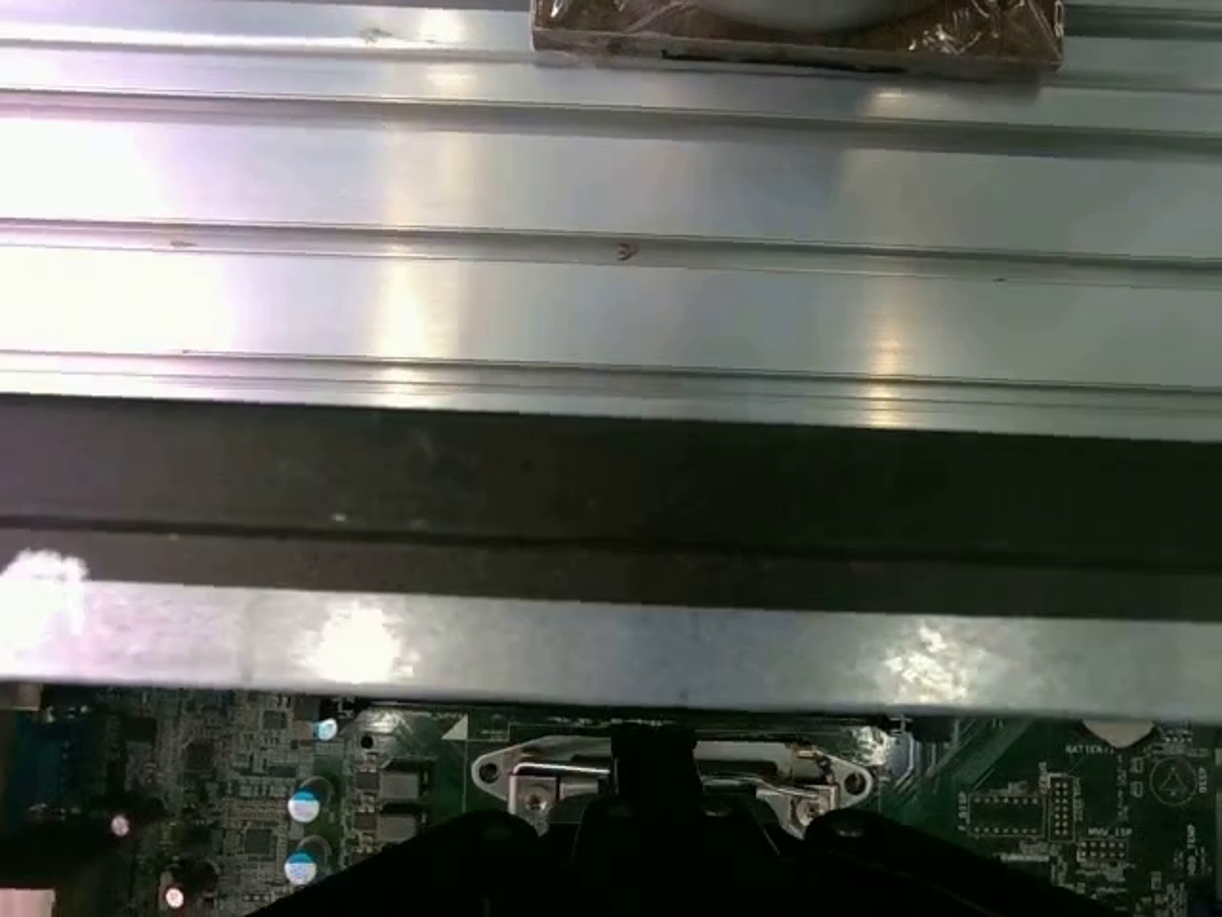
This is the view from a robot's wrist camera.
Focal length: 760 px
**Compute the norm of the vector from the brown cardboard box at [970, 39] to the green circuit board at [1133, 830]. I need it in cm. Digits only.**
22

